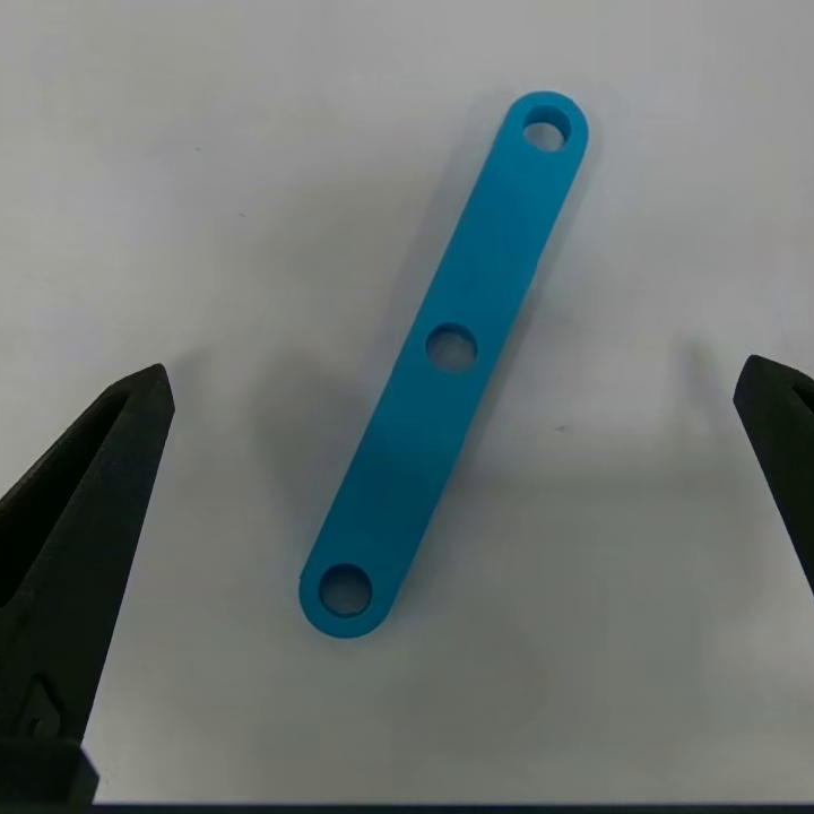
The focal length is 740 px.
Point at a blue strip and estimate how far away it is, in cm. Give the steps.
Pixel: (409, 448)
Edges: (327, 633), (565, 97)
Size in the image = sqrt((565 - 327)^2 + (633 - 97)^2) = 586 px
Actual size: about 11.7 cm
Depth = focal length * actual size / size in the image = 740 * 11.7 / 586 = 14.8 cm
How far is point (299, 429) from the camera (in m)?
0.149
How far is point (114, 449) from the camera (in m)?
0.103
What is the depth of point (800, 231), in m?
0.158
